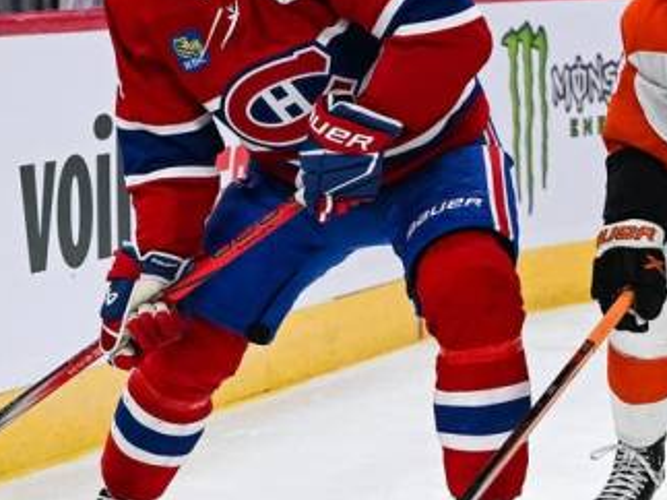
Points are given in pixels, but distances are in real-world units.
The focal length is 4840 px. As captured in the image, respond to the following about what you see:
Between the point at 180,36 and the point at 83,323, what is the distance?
10.7ft

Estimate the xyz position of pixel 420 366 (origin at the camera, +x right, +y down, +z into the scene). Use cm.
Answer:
(23, 30, 1265)

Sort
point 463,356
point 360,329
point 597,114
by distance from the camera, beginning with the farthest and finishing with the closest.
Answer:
point 597,114
point 360,329
point 463,356

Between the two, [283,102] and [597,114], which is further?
[597,114]

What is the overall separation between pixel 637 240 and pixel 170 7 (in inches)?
32.9

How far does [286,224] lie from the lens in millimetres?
7574

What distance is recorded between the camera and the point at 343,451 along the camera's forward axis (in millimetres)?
10449

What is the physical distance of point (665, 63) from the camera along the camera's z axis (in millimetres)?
7634

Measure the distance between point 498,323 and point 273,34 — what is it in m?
0.59

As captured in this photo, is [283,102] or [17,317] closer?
[283,102]

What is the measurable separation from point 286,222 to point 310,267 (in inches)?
5.8

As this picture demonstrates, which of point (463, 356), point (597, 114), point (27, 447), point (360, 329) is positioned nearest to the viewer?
point (463, 356)

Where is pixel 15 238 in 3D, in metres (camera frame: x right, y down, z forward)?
(-0.67, -0.02, 10.22)

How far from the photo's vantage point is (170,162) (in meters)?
7.71

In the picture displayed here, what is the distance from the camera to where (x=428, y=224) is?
7352 millimetres

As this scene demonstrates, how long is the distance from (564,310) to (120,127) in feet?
22.3

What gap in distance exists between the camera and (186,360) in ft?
25.4

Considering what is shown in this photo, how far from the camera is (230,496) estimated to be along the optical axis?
31.3 feet

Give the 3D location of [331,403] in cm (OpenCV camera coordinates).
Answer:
(0, 37, 1161)

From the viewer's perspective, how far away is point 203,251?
25.9ft

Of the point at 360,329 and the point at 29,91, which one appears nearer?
the point at 29,91

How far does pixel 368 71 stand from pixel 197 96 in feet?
0.91

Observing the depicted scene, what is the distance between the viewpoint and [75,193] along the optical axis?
419 inches
